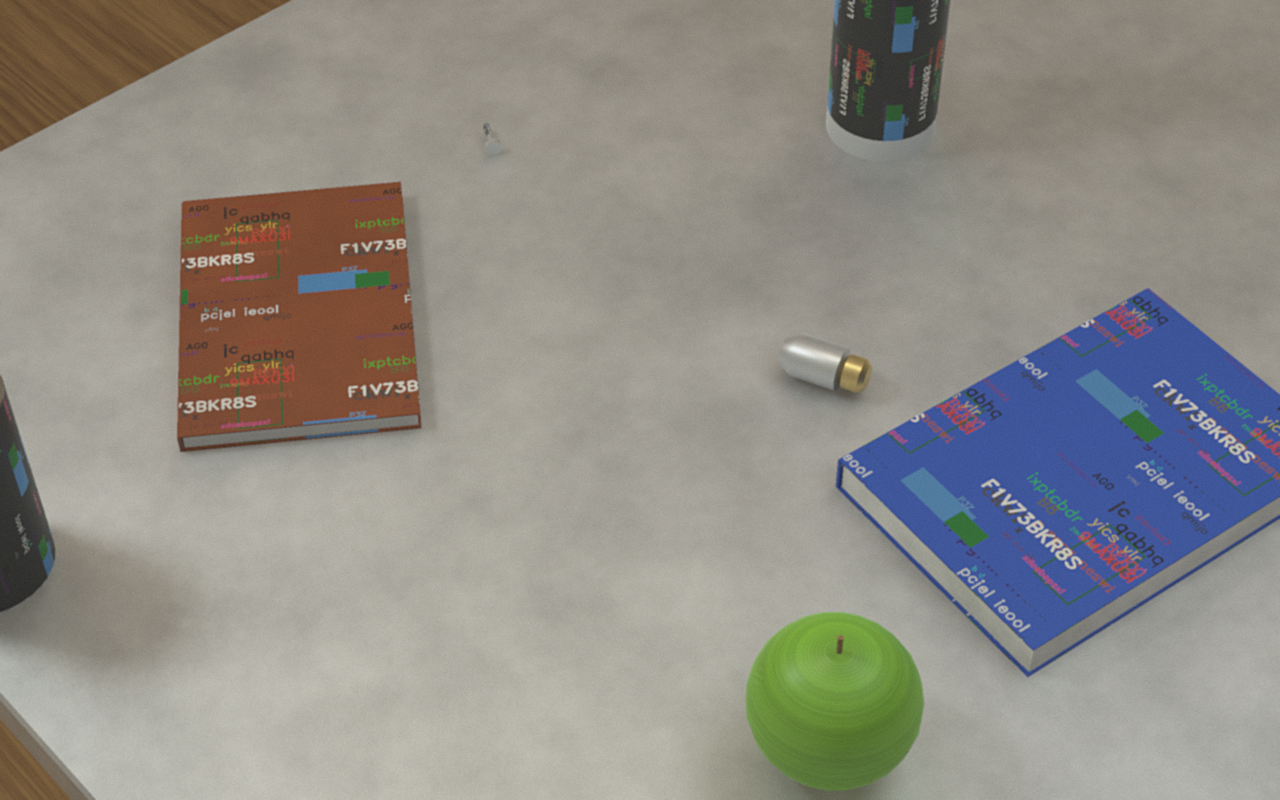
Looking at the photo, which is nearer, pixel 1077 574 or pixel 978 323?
pixel 1077 574

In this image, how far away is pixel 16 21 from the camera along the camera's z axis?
2454 mm

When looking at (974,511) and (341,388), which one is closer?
(974,511)

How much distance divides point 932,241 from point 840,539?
218 mm

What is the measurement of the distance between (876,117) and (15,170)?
48.5 centimetres

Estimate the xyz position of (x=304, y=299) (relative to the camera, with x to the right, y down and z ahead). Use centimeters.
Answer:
(-17.6, -5.3, 115.7)

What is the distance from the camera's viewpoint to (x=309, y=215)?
1202mm

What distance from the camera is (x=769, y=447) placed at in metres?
1.099

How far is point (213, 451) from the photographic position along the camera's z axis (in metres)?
1.100

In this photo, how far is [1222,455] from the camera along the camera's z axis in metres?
1.066

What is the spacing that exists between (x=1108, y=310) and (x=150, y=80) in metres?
0.573

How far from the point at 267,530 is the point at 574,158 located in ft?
1.007

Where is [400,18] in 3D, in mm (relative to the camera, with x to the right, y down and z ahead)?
(-145, -232, 1338)

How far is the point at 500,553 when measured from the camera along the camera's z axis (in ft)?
3.459

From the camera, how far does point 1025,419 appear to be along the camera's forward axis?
1.082 meters

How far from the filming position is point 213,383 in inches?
43.95
